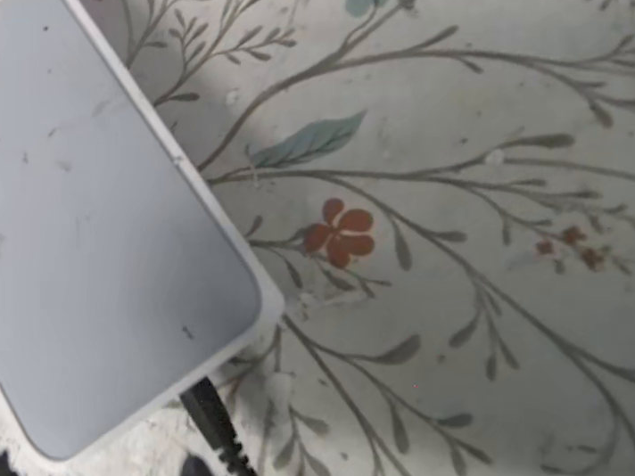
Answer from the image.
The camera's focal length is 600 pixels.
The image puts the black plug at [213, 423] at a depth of 6 in.
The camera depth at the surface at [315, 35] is 6 in.
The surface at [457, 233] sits 6 in from the camera.
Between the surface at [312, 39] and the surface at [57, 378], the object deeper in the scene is the surface at [312, 39].
